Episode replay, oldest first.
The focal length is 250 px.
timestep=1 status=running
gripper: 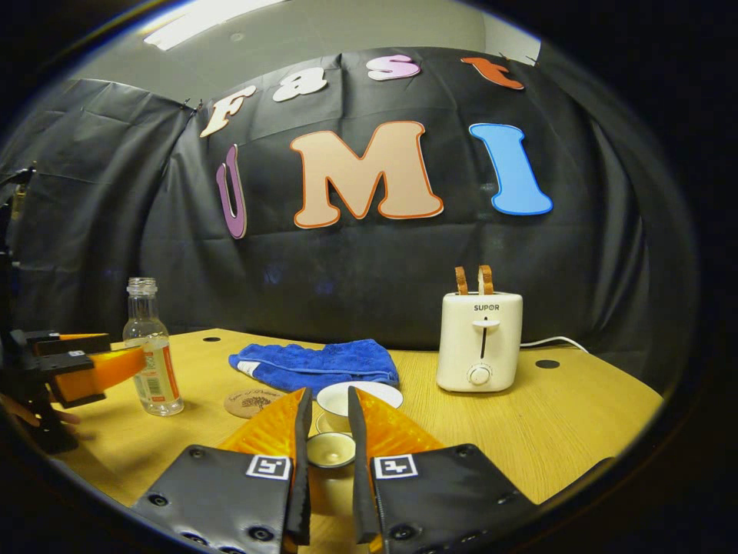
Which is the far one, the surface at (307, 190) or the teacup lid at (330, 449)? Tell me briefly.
It's the surface at (307, 190).
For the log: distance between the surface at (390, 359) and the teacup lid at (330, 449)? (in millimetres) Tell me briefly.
I'd say 358mm.
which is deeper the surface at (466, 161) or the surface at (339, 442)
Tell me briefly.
Looks like the surface at (466, 161).
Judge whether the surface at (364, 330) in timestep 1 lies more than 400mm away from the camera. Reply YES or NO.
YES
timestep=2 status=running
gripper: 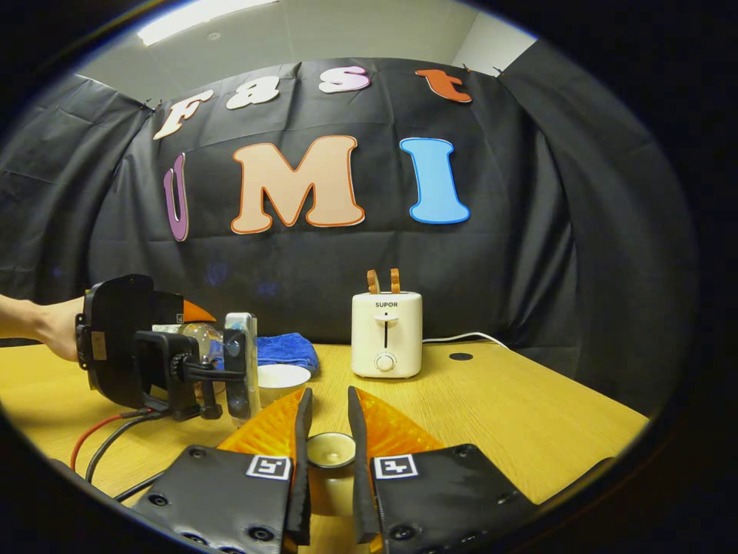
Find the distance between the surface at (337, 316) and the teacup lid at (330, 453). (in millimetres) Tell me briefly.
It's about 588mm.
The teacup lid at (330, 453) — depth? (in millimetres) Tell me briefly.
The depth is 90mm.
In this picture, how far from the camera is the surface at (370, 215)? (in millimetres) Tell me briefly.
637mm from the camera.
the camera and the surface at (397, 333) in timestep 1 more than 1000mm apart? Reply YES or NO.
NO
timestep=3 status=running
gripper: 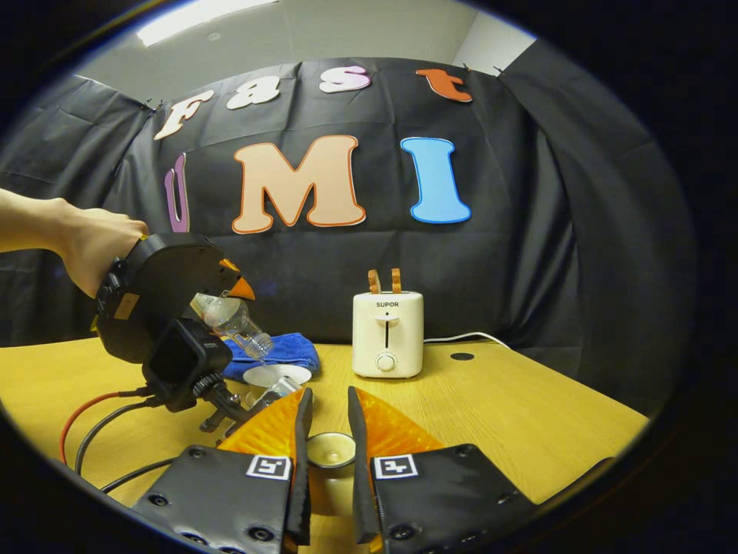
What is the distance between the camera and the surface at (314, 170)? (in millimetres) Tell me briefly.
I'd say 622mm.
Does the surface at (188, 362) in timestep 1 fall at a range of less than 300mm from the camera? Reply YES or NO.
NO
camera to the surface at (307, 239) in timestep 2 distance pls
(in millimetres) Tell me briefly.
Roughly 639mm.
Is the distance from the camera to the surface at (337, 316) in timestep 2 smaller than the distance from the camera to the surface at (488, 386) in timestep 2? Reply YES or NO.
NO
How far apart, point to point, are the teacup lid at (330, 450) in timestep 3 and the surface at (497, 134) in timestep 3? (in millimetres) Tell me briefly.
My estimate is 940mm.
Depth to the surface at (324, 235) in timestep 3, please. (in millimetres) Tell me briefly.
Estimated at 639mm.
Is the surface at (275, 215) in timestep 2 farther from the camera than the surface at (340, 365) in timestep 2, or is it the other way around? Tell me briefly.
The farther one is the surface at (275, 215) in timestep 2.
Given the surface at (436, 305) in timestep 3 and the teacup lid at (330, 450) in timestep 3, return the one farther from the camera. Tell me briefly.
The surface at (436, 305) in timestep 3, it's more distant.
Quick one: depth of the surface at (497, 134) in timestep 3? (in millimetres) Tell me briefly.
About 608mm from the camera.
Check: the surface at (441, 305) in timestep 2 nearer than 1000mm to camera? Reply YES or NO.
YES
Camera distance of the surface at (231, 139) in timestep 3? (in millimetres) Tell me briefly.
Approximately 630mm.
